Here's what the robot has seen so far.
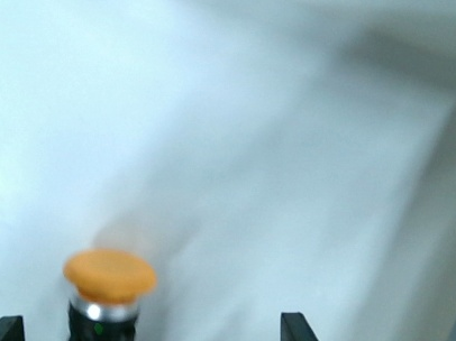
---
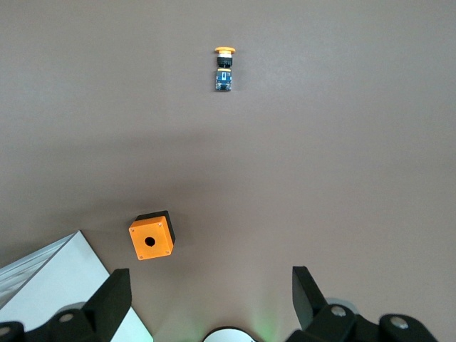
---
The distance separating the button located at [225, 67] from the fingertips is 17.1 in.
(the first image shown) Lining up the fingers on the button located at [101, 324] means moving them 1.3 in left and 1.5 in down.
